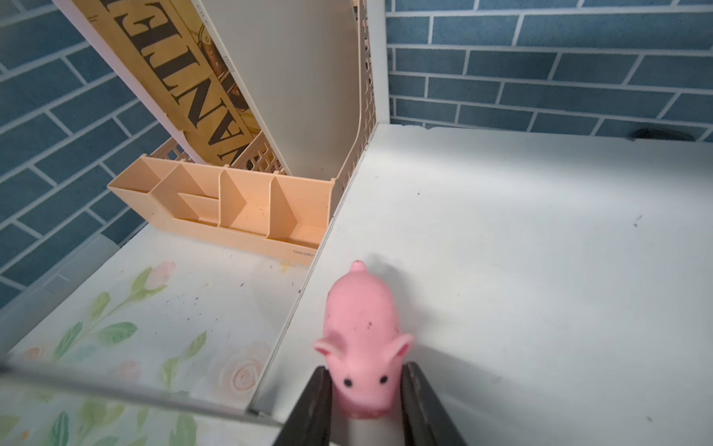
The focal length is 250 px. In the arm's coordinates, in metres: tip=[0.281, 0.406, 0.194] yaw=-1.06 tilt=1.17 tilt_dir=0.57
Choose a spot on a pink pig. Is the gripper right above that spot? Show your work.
Pink pig: pixel (361, 320)
Going straight down, the gripper lands at: (360, 373)
Gap right in the image ~ 0.004 m
Gap up in the image ~ 0.008 m
Image right, in the arm's axes = (cos(yaw), sin(yaw)) = (cos(-1.06), sin(-1.06)) = (0.489, -0.872)
Image up, in the arm's axes = (-sin(yaw), cos(yaw)) = (0.872, 0.489)
Move = gap right * image right + gap up * image up = 0.004 * (0.489, -0.872) + 0.008 * (0.872, 0.489) = (0.009, 0.000) m
New position = tip + move = (0.281, 0.406) + (0.009, 0.000) = (0.290, 0.406) m
Length of the move = sqrt(0.009**2 + 0.000**2) = 0.009 m
Lined up (within 0.02 m)? 0.009 < 0.02, so yes
